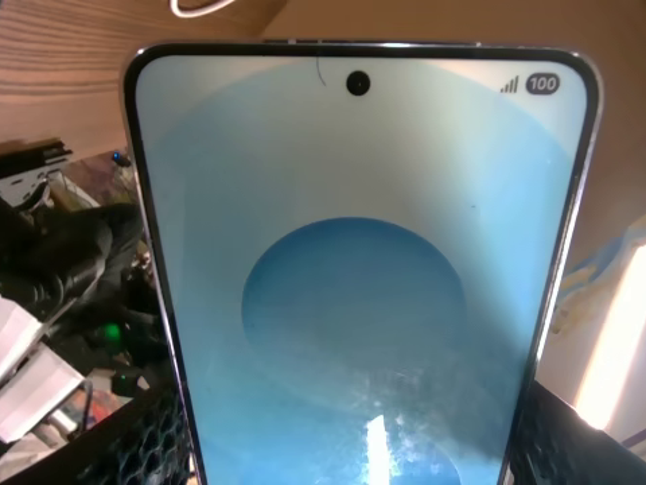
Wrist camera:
(1) The spot at pixel [295, 101] from the phone located at [358, 270], distance (cm)? Format: JSON
Solution: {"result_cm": 3.0}
(2) What depth would a depth sensor at the camera report for the phone located at [358, 270] (cm)? Format: JSON
Solution: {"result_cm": 7.7}
(3) If I'm looking through this camera, how far away is the spot at pixel [584, 27] (cm)? Format: JSON
Solution: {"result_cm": 72.3}
(4) is the camera less than 10cm away from the spot at pixel [248, 349]
Format: JSON
Solution: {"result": true}
(5) distance from camera to the spot at pixel [557, 35] (cm)? Format: JSON
Solution: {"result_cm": 73.8}
(6) Which is closest to the camera between the spot at pixel [603, 317] and the spot at pixel [295, 101]? Format: JSON
Solution: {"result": "spot at pixel [295, 101]"}
(7) What's the distance from my viewpoint to the spot at pixel [58, 59] (cm)? Format: JSON
Solution: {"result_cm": 42.4}
(8) Estimate how far from the lens the spot at pixel [47, 128] is. [cm] Format: JSON
Solution: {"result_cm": 50.9}
